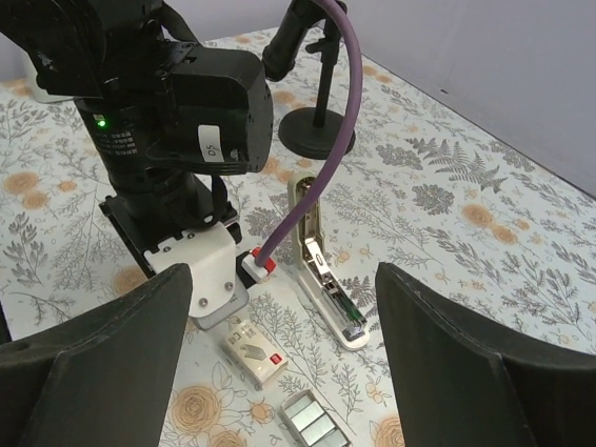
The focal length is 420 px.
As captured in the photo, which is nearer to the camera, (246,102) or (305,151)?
(246,102)

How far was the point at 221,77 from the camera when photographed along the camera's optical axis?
8.60 inches

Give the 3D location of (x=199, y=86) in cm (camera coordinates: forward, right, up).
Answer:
(22.3, -5.4, 7.5)

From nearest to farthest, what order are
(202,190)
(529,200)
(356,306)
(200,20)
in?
(202,190)
(356,306)
(529,200)
(200,20)

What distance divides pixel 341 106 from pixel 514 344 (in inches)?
25.58

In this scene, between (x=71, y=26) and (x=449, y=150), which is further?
(x=449, y=150)

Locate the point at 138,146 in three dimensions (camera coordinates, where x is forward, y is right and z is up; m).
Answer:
(0.256, -0.100, 0.048)

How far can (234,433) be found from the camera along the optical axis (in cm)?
33.1

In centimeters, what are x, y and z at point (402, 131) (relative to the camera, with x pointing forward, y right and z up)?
(65.5, 16.5, 14.4)

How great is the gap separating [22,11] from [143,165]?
103mm

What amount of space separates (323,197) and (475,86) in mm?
378

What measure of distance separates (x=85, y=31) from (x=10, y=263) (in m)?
0.32

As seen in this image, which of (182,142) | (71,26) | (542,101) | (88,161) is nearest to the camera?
(71,26)

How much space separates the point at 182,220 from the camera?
29.4 centimetres

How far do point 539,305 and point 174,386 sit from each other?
0.39 meters

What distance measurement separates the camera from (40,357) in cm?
6.4

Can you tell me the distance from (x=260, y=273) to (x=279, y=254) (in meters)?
0.19

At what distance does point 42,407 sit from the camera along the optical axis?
0.06 metres

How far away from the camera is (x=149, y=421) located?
104mm

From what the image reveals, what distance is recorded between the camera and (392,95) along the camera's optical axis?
2.405ft

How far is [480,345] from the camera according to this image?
0.08m

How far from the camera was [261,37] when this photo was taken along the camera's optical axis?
0.84 meters

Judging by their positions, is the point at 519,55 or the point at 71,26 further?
the point at 519,55
